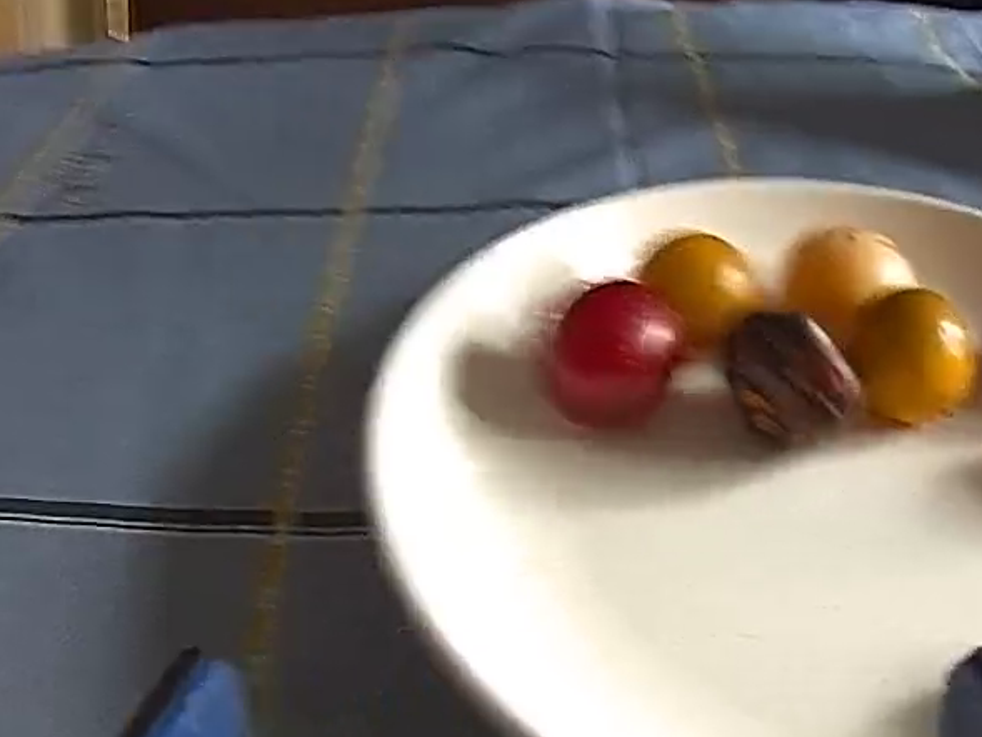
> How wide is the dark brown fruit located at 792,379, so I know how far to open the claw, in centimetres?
3.1 cm
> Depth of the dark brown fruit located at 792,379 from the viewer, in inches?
10.3 in
